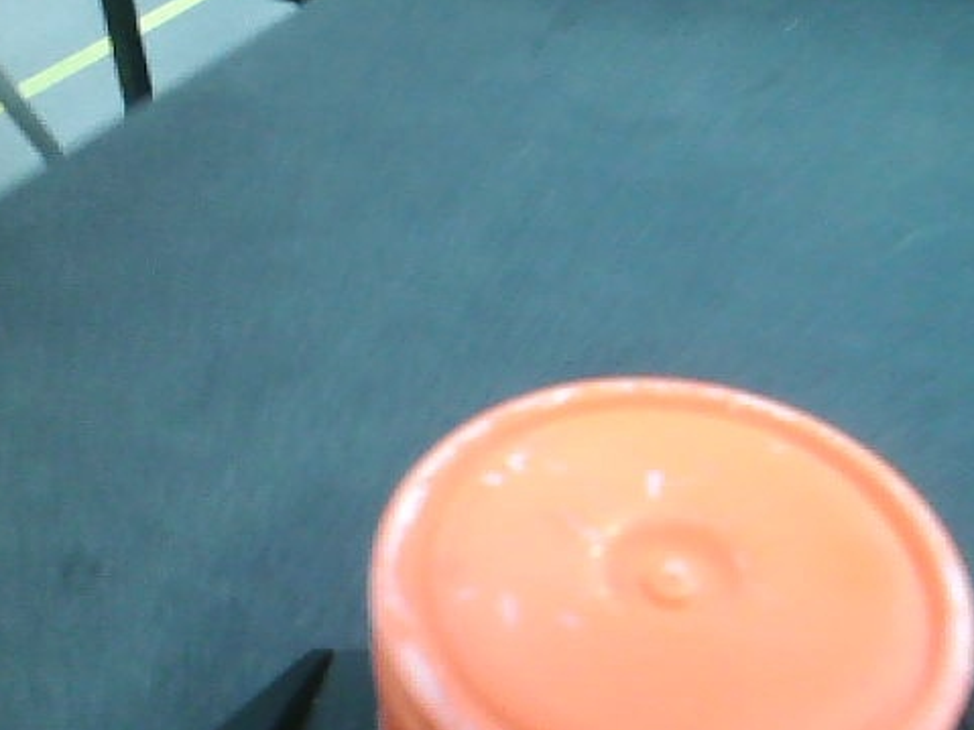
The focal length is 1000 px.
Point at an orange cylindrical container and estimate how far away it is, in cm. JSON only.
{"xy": [676, 623], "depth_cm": 7.4}
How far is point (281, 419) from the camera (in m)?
0.293
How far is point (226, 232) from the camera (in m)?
0.341
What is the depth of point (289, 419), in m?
0.291
